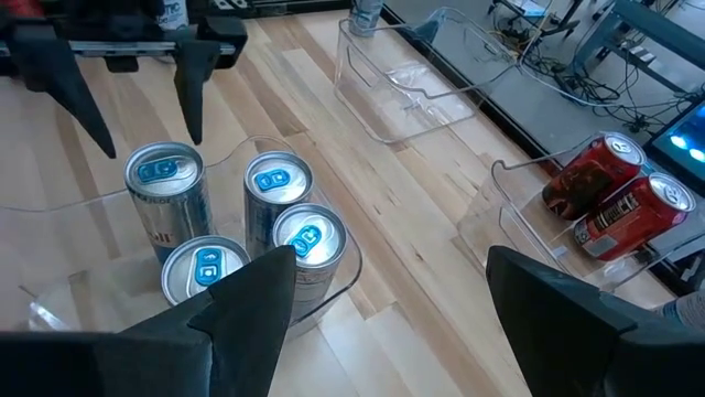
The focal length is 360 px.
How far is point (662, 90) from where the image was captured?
2582 mm

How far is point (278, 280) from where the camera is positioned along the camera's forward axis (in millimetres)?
89

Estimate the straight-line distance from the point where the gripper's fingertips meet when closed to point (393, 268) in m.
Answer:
0.31

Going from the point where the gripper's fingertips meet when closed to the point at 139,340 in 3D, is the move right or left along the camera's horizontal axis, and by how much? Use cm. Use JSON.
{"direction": "left", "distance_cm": 3.7}

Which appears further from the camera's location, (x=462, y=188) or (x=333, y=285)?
(x=462, y=188)

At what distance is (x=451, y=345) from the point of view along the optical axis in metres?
0.37

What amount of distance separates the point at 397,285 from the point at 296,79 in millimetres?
362

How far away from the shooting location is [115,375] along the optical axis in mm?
39

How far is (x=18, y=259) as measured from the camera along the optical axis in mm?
321

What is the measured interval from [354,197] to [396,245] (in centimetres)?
8.1

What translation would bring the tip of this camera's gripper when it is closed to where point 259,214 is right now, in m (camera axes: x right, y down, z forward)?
(-0.085, -0.007, 0.159)

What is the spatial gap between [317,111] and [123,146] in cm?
25.5

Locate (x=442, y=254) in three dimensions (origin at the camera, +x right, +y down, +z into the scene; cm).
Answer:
(10.2, 6.7, 43.5)

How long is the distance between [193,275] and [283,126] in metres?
0.33

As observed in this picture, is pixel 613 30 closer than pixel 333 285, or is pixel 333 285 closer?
pixel 333 285

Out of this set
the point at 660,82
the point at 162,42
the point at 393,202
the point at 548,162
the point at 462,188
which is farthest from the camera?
the point at 660,82

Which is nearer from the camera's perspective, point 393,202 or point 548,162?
point 393,202

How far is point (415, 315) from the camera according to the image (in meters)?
0.38

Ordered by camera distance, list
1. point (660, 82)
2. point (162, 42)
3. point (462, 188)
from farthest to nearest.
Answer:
point (660, 82), point (462, 188), point (162, 42)

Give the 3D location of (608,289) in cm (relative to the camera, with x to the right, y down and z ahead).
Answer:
(32.5, 11.7, 46.1)

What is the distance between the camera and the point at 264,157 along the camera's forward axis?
11.21 inches

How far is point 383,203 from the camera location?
0.46 m

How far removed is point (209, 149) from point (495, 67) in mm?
548

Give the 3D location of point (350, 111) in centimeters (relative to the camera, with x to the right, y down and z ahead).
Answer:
(-1.2, -13.5, 55.4)

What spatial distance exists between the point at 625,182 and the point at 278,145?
436 mm

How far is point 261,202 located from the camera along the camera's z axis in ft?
0.85

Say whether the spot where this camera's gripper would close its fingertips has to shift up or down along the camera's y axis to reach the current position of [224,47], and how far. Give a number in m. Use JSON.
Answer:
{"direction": "up", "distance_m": 0.144}
